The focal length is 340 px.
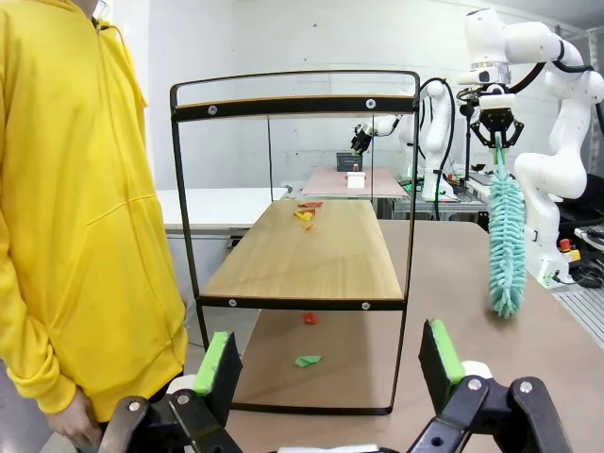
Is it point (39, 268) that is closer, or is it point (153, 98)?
point (39, 268)

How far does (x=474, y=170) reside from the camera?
259.8 cm

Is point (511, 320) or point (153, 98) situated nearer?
point (511, 320)

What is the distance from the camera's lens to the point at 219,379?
4.51 inches

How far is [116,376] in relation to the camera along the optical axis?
0.422 metres

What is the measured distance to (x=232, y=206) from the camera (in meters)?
1.346

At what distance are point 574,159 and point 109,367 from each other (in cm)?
112.9

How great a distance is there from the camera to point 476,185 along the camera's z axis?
210.2cm

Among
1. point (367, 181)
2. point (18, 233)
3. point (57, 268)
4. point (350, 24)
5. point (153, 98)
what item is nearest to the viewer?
point (18, 233)

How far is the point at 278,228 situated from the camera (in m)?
0.508

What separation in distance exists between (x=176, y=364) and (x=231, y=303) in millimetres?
327

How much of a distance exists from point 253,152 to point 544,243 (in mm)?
3023

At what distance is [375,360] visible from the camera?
0.458 m

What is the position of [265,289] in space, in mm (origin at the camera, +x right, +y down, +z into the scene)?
(-43, 45, 334)

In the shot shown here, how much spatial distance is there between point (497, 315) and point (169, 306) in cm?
58.4

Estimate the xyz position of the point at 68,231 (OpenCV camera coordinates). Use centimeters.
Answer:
(-30.5, -1.5, 35.7)

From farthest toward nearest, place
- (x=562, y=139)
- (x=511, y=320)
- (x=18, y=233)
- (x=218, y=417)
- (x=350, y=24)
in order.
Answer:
(x=350, y=24), (x=562, y=139), (x=511, y=320), (x=18, y=233), (x=218, y=417)

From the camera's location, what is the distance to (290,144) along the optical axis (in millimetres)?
3375

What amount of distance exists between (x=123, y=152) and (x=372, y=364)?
48.4 centimetres

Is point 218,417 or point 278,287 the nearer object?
point 218,417

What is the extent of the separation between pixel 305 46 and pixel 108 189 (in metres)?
3.198

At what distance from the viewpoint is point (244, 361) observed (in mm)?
467

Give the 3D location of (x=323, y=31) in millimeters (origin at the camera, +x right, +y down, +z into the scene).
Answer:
(140, -2108, 2933)
